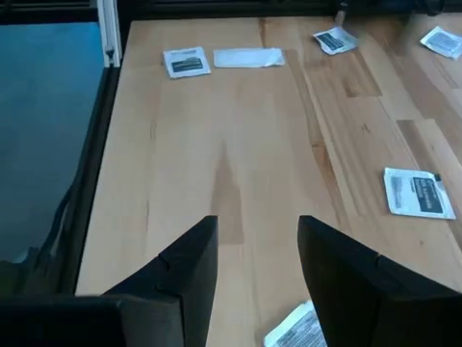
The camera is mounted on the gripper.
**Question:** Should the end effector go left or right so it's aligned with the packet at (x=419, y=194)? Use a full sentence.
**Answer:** Relative to my fingers, the packet at (x=419, y=194) is on my right.

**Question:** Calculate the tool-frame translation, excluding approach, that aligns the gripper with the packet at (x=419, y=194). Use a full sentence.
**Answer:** The alignment correction needed for the packet at (x=419, y=194) in the gripper frame is 0.162 metres to the right and 0.063 metres down.

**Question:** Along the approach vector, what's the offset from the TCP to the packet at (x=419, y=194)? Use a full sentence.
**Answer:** Depth-wise, along the approach, the packet at (x=419, y=194) lies in front of the fingers by 0.167 metres.

